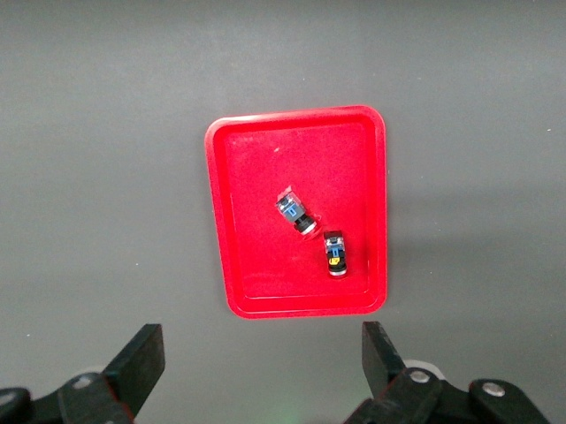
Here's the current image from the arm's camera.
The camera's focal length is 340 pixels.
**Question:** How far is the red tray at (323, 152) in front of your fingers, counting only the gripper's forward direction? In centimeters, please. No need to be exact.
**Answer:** 38 cm.

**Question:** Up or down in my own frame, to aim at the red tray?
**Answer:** Up.

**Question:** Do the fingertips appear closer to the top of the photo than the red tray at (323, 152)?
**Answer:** No.

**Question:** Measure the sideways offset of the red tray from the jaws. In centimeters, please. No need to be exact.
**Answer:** Right by 7 cm.

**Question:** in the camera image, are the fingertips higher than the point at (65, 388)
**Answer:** Yes.

